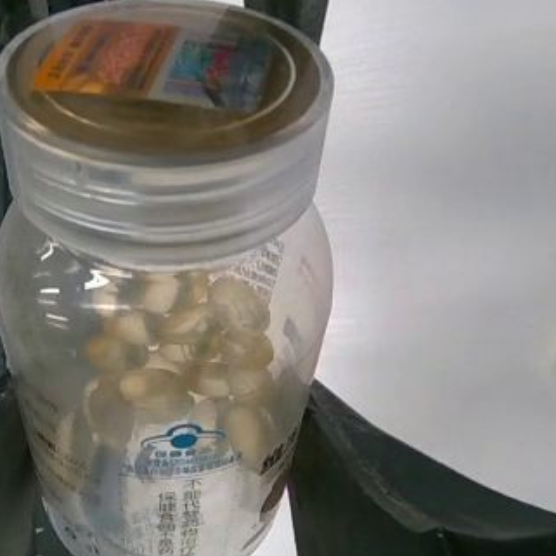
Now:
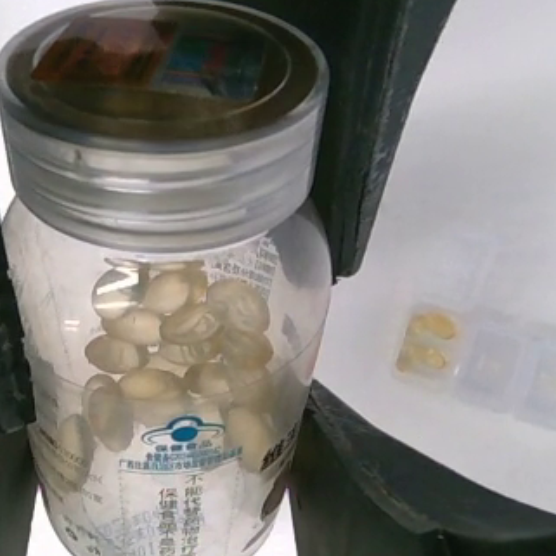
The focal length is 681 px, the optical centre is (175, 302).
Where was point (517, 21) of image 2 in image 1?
out of view
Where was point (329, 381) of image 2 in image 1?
[479, 373]
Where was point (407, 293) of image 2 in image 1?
out of view
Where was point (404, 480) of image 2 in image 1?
on the gripper
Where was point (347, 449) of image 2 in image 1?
on the gripper
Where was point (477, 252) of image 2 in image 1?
out of view
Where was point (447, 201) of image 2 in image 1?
out of view
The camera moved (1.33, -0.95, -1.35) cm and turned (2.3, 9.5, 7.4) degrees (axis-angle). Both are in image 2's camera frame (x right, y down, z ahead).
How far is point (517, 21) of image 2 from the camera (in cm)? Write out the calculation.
In image 1: out of view, so can't triangulate
Depth ≈ 33.8 cm
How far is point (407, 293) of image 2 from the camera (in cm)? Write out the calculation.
In image 1: out of view, so can't triangulate
Depth ≈ 34.2 cm
